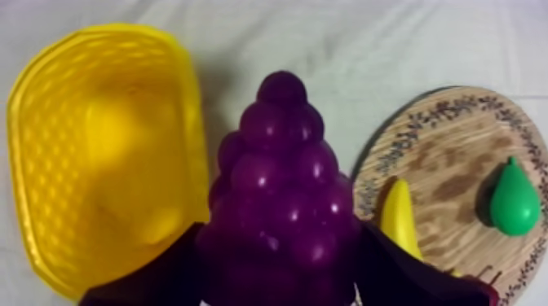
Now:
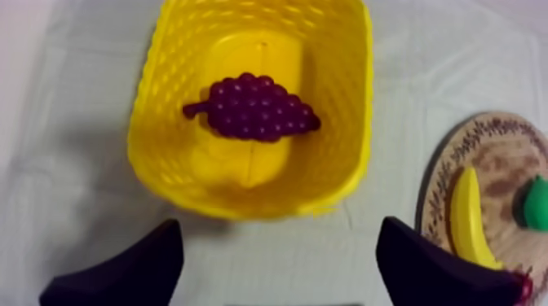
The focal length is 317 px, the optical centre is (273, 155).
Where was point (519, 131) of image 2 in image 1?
[477, 107]
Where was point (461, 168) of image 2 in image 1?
[392, 178]
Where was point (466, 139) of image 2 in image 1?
[396, 141]
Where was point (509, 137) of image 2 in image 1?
[463, 119]
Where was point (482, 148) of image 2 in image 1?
[423, 144]
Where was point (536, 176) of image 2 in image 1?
[509, 158]
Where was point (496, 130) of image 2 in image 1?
[442, 116]
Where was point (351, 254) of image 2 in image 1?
hidden
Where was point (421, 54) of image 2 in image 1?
[325, 39]
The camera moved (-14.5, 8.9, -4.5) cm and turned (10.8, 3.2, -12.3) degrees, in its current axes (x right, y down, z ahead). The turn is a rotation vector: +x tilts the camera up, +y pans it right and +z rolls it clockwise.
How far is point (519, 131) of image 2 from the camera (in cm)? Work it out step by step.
Match in image 1: (477, 107)
Lens distortion: too large to triangulate
Estimated depth ≈ 36.1 cm
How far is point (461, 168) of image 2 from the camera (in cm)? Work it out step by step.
Match in image 1: (392, 178)
Lens distortion: too large to triangulate
Estimated depth ≈ 34.6 cm
